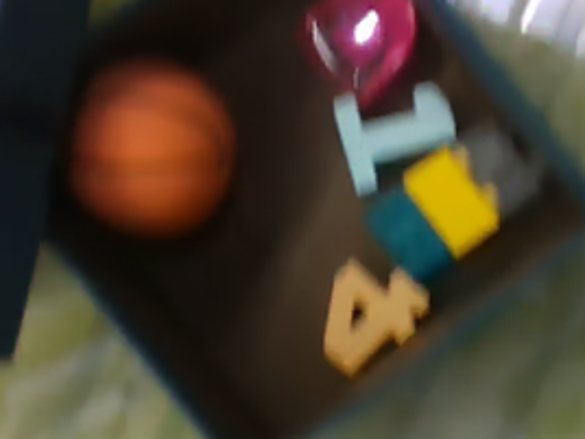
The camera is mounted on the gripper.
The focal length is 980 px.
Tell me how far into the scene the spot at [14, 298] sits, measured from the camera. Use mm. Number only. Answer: 307
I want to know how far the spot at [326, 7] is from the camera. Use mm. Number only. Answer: 356
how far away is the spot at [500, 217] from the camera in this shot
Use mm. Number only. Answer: 341
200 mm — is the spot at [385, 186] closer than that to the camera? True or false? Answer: false
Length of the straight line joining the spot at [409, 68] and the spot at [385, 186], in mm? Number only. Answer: 44
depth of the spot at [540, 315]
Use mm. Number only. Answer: 365
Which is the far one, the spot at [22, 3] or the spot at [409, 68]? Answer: spot at [409, 68]
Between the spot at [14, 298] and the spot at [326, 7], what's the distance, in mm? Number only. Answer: 146
